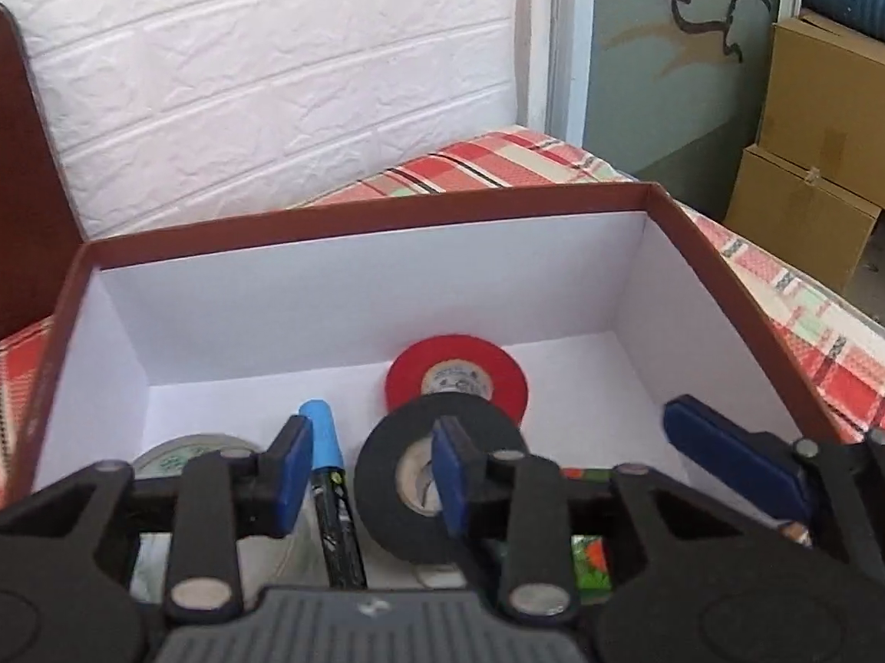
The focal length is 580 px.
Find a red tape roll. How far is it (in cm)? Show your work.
Pixel: (467, 365)
Edges: (389, 369), (525, 382)
Size in pixels = √((525 - 389)² + (382 - 369)²) = 137 px
Real size ≈ 6.8 cm
Distance from the camera = focal length × real size / size in pixels = 580 × 6.8 / 137 = 28.8 cm
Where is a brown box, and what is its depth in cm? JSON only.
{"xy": [808, 223], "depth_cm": 84.6}
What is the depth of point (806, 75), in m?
0.76
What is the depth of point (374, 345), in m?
0.30
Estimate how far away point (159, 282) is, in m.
0.25
